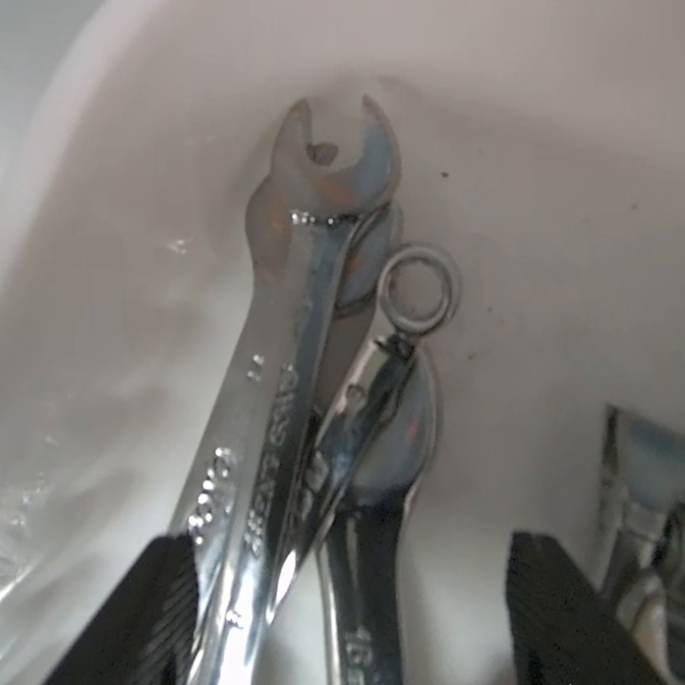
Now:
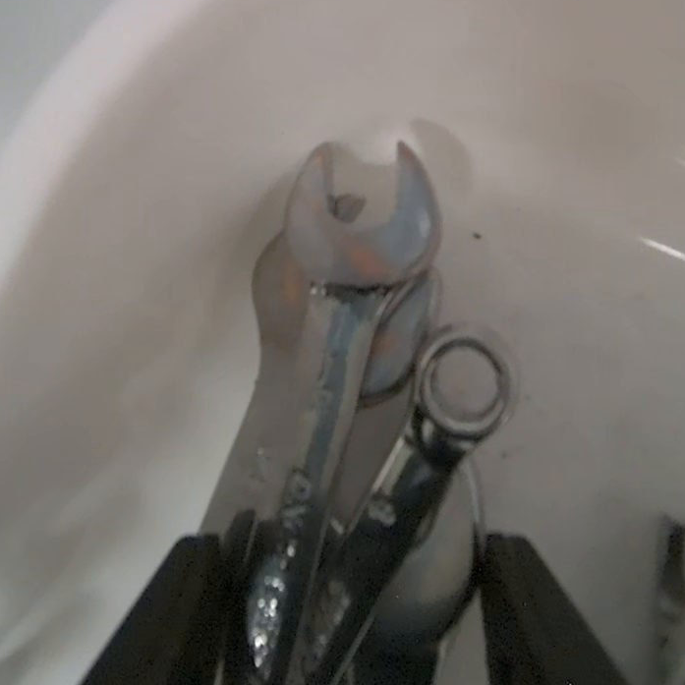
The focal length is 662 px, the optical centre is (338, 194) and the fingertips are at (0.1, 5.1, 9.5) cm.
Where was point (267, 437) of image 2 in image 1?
[261, 345]
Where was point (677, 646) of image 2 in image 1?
[612, 505]
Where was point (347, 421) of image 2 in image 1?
[325, 326]
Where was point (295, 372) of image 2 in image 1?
[282, 290]
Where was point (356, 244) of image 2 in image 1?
[331, 182]
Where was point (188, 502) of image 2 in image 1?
[200, 400]
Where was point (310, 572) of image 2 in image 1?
[297, 447]
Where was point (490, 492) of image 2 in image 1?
[451, 385]
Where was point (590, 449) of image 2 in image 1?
[544, 351]
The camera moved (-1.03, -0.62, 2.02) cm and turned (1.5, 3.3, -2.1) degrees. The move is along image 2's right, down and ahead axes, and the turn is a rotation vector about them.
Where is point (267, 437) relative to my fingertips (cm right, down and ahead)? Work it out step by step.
Same point in image 1: (261, 345)
Lens distortion: small
Corrected for the turn = (261, 345) rotated by (-1.5, -3.3, 2.1) degrees = (216, 361)
Shift in y = 361 - 437 = -76 px
Pixels from centre = 361 - 194 = 167 px
Depth = (focal length * move down - pixels from centre * move ahead) / shift = (662 * (-0.62) - 167 * 2.02) / (-76) = (-410.44 - 337.34) / (-76) = -747.78 / (-76) = 9.8 cm
Right of the camera ~ -1.1 cm
Down from the camera ~ 3.4 cm
Offset = (right, down, depth) - fingertips = (-1.1, 3.4, 9.8) - (0.1, 5.1, 9.5) = (-1.2, -1.7, 0.3) cm
Between the fingers? maybe
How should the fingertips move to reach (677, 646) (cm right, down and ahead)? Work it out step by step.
Same point in image 1: (612, 505)
Lens distortion: small
Corrected for the turn = (612, 505) rotated by (-1.5, -3.3, 2.1) degrees = (560, 529)
Shift in x = 560 - 677 = -117 px
Pixels from centre = 560 - 338 = 222 px
Depth = (focal length * move right - pixels from centre * move ahead) / shift = (662 * (-1.03) - 222 * 2.02) / (-117) = (-681.86 - 448.44) / (-117) = -1130.3 / (-117) = 9.7 cm
Right of the camera ~ 5.0 cm
Down from the camera ~ 6.2 cm
Offset = (right, down, depth) - fingertips = (5.0, 6.2, 9.7) - (0.1, 5.1, 9.5) = (4.9, 1.1, 0.2) cm
Between the fingers? maybe
